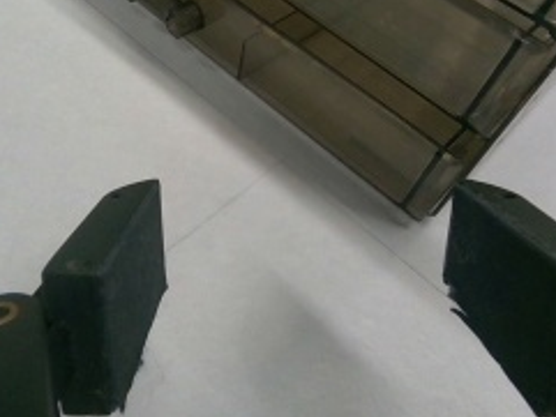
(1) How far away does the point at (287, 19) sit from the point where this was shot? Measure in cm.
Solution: 15.4 centimeters.
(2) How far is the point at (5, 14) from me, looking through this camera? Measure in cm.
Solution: 18.1 centimeters.
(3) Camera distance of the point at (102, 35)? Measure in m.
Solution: 0.183 meters.
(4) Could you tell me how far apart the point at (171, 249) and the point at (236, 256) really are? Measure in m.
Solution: 0.018 meters.
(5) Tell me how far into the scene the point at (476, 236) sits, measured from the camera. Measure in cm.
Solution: 8.9 centimeters.
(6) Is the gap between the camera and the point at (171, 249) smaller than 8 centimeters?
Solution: No.
